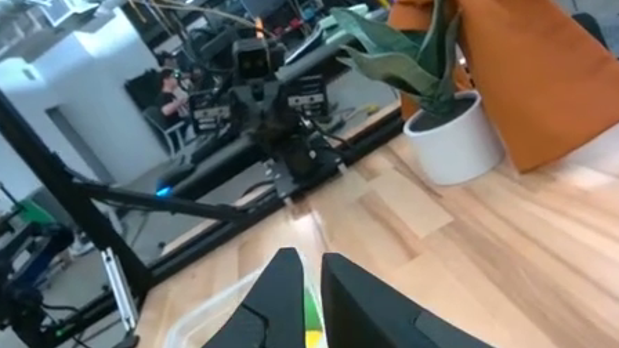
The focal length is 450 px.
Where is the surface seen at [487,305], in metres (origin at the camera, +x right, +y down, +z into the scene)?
(0.140, 0.105, 0.368)

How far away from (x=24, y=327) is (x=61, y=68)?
4590mm

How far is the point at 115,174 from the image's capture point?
4.878 metres

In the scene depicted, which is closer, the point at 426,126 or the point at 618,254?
the point at 618,254

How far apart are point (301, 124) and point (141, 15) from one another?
4.688m

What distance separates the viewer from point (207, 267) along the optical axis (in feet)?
2.426

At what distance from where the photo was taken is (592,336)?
11.99 inches

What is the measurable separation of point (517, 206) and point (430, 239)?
3.45 inches

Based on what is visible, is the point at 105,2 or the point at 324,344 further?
the point at 105,2

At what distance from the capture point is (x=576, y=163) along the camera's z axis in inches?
18.32

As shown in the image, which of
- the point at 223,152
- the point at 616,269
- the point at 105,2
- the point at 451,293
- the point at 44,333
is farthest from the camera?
the point at 105,2

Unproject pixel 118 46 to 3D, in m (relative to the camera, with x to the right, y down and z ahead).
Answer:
(-2.083, -1.391, 4.758)

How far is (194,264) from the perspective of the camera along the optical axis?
2.551 feet

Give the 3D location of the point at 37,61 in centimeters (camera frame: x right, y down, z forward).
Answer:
(-286.0, -119.3, 450.5)

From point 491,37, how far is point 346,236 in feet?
0.904

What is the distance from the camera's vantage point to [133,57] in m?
4.825

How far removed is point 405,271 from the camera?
1.501 ft

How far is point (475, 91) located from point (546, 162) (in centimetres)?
12.7

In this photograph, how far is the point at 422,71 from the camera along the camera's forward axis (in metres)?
0.498

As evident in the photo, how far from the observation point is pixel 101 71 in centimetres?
473.1

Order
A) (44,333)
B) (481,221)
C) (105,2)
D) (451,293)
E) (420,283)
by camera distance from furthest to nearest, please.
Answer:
(105,2)
(44,333)
(481,221)
(420,283)
(451,293)

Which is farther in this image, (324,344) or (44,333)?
(44,333)

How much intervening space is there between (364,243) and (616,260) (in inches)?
9.92
